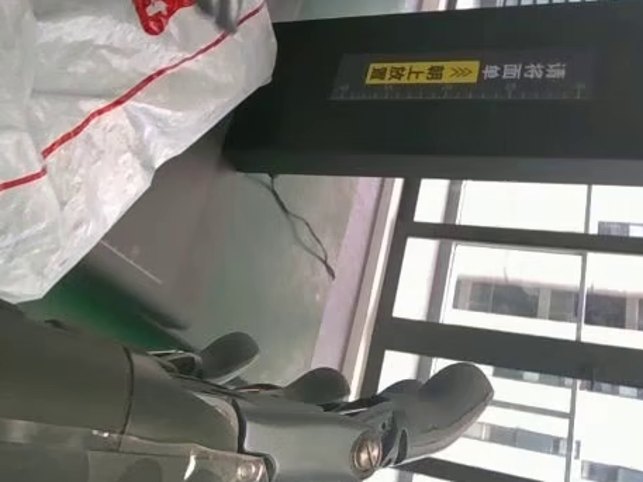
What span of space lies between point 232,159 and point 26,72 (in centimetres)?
28.1

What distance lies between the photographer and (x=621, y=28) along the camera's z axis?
1.480 feet

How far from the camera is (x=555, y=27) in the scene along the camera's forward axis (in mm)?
471

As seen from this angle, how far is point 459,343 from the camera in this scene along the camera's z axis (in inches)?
132.59

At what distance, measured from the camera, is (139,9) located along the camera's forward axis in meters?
0.332

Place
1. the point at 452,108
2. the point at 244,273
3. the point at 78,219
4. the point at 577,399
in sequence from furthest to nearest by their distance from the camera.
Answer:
the point at 577,399 > the point at 244,273 > the point at 452,108 > the point at 78,219

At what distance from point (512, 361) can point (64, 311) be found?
305.8 centimetres

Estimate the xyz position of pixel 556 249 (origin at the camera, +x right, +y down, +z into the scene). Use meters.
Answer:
(1.343, 0.048, 3.453)

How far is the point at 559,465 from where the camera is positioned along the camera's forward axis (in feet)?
9.633

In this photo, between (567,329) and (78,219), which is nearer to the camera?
(78,219)

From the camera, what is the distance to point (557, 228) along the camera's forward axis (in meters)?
3.524

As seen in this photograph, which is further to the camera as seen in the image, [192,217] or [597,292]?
[597,292]

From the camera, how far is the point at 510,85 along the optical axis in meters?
0.462

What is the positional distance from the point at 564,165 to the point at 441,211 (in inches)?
136.44

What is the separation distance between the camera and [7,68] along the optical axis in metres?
0.259

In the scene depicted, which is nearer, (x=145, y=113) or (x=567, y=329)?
(x=145, y=113)

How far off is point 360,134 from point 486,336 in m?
3.041

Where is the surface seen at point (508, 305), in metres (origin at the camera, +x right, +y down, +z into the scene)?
(1.046, 0.362, 3.386)

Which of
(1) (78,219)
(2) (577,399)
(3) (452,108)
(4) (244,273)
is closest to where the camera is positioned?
(1) (78,219)

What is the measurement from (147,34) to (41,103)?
80mm

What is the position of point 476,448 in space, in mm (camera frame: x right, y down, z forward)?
(789, 1062, 3095)

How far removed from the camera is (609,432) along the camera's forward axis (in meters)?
2.927

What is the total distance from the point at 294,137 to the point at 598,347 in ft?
10.010
